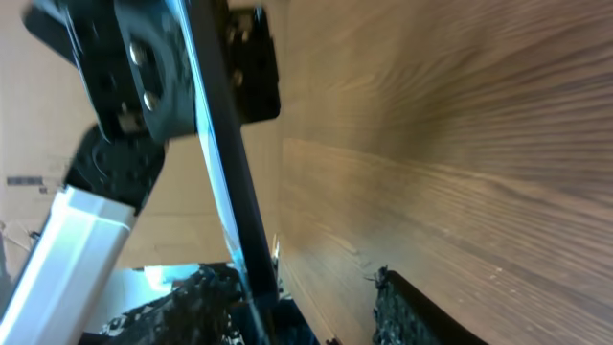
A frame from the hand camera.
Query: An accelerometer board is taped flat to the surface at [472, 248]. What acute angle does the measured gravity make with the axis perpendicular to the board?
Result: about 0 degrees
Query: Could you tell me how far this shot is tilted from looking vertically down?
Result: about 68 degrees
